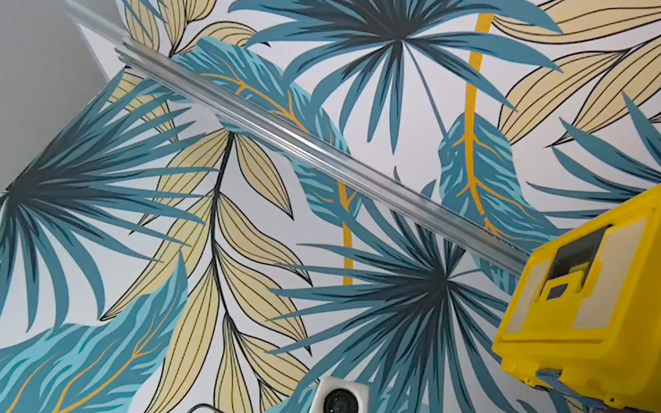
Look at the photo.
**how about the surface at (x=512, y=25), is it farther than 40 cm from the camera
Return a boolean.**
True

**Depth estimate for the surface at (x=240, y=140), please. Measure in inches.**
35.9 in.

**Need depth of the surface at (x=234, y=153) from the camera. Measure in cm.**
90.1 cm.

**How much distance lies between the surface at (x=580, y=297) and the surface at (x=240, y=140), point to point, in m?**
0.635 m.

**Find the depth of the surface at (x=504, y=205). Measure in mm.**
757 mm.

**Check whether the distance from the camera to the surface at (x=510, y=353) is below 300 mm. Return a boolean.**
False

